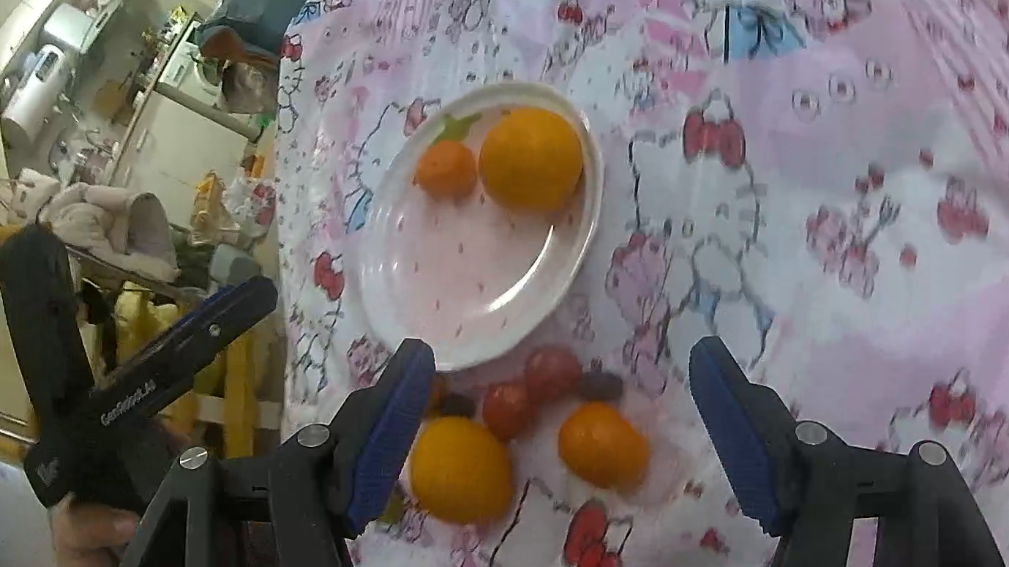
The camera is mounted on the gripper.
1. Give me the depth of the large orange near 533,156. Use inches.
approximately 9.2 inches
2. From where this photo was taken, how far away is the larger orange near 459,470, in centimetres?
approximately 19.9 centimetres
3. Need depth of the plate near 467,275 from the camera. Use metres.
approximately 0.294 metres
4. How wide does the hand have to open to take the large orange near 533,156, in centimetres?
approximately 5.7 centimetres
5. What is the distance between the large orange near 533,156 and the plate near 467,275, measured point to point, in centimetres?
approximately 10.2 centimetres
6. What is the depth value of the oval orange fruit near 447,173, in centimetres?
approximately 30.1 centimetres
